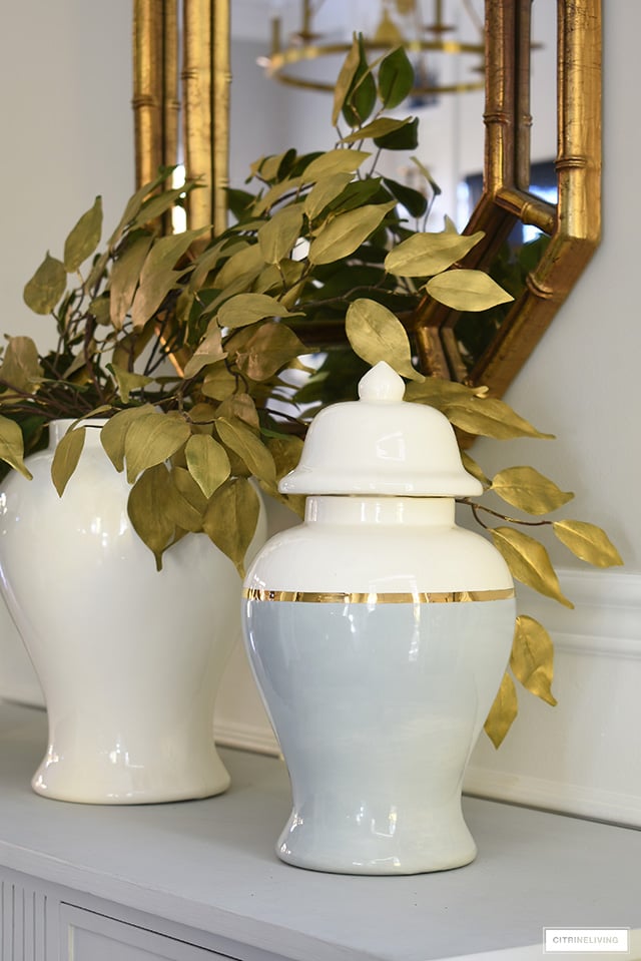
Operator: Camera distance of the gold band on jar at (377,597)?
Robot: around 4.1 feet
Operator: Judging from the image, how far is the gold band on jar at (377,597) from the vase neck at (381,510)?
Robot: around 0.2 feet
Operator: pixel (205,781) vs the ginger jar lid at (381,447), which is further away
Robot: pixel (205,781)
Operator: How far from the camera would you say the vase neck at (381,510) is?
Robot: around 4.2 feet
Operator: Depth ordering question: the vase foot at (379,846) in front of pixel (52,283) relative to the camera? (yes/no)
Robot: yes
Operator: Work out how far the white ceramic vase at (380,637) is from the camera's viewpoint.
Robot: around 4.1 feet
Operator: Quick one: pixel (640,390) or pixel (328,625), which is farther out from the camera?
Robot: pixel (640,390)
